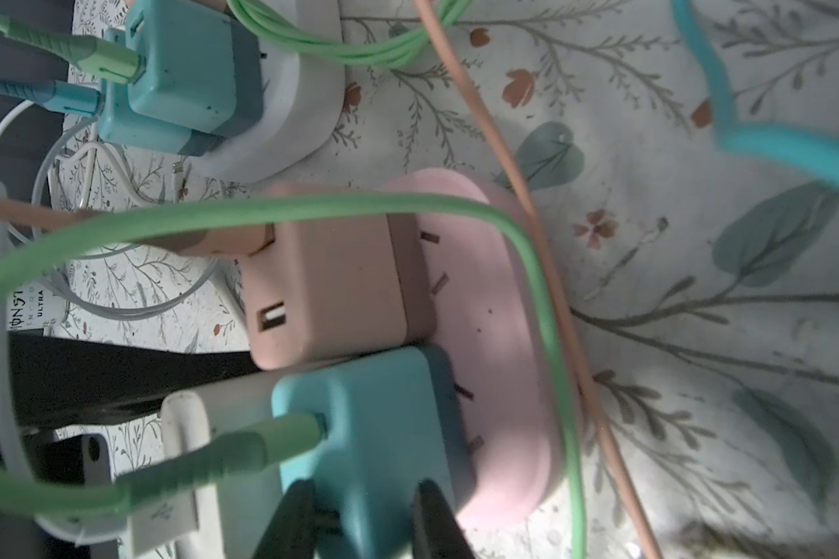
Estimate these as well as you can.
Query: Measure the sideways offset of the pink oval plastic socket block from the jaws.
Result: Right by 1.4 in.
Query: Measure the sideways offset of the teal cube-shaped plastic plug from the jaws.
Result: Right by 0.1 in.
Query: Report the pink oval plastic socket block's offset above or below the gripper's aim line in the tool frame.
Result: Up by 0.5 in.
Query: Say the depth of the teal cube-shaped plastic plug.
Result: ~3.9 in.
Query: Tell me whether the teal cube-shaped plastic plug is above or below the gripper axis in the wrist view, and how far.
Result: Up by 0.5 in.
Query: Along the line the hand is pointing, how far ahead of the fingertips does the pink oval plastic socket block lie?
Result: ~1.2 in.
